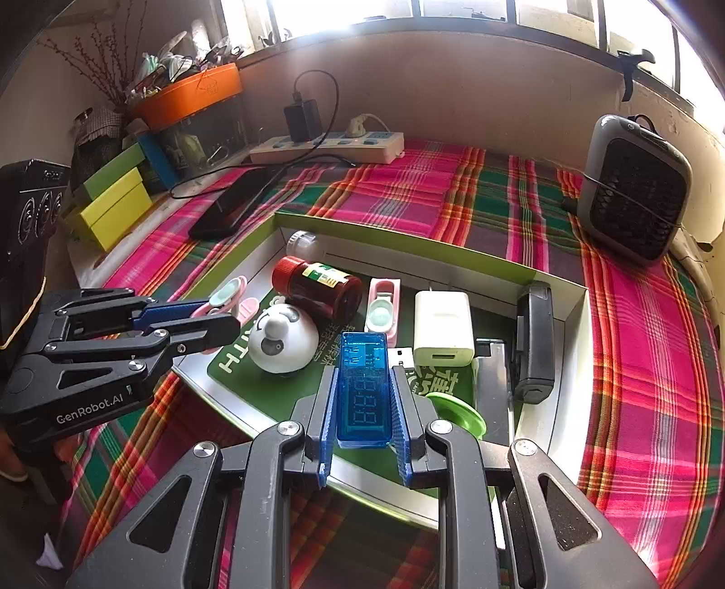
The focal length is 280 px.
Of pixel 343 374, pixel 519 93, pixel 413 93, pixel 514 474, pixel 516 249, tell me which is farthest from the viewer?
pixel 413 93

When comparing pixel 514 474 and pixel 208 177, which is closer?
pixel 514 474

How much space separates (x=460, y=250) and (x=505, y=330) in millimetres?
58

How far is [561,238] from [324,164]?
12.13 inches

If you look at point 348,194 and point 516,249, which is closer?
point 516,249

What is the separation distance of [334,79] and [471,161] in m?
0.263

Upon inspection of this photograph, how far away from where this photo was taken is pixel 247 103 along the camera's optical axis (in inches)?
17.90

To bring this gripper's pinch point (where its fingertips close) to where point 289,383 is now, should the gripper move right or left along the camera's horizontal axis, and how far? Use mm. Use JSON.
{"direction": "left", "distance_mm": 43}

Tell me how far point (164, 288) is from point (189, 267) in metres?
0.035

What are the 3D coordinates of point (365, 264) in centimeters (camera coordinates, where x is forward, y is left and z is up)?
(20.4, -0.4, 2.9)

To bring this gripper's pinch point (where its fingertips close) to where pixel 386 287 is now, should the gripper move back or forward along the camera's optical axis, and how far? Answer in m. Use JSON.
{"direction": "forward", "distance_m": 0.036}

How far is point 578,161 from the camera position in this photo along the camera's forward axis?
0.915 feet

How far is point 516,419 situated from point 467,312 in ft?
0.218

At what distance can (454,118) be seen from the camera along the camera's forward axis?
34.1cm

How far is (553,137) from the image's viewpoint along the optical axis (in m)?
0.278

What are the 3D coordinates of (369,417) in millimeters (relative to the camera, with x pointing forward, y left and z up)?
(107, -4, -46)

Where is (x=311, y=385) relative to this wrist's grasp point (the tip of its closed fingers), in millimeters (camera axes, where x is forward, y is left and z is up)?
(24, 29, -10)

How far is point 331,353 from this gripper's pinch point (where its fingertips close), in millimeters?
40

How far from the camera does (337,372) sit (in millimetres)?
114

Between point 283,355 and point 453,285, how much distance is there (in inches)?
4.60

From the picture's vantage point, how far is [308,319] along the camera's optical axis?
0.547 feet

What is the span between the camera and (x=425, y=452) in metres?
0.071

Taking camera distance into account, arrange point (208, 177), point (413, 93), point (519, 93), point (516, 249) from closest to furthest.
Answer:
point (516, 249) → point (519, 93) → point (413, 93) → point (208, 177)

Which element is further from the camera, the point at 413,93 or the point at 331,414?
the point at 413,93

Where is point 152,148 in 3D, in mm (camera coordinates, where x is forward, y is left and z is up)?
(384, 426, 318)

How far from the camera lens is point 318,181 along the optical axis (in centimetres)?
31.8

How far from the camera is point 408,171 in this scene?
31.2 centimetres
